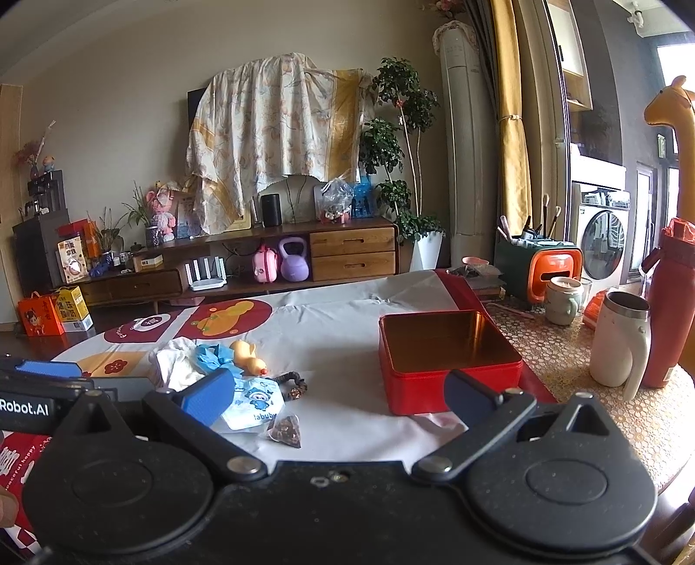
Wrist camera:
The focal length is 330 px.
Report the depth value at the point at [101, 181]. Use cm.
It's about 180.1 centimeters away.
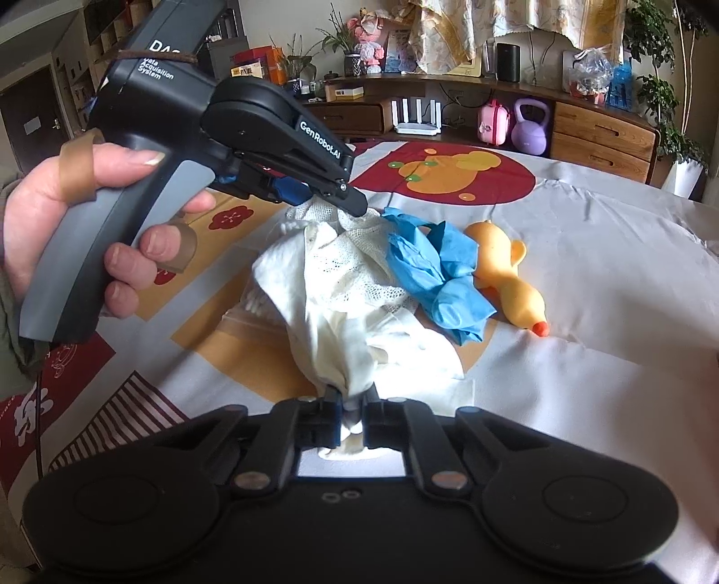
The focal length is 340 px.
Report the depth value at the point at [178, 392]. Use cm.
It's about 18.9 centimeters away.
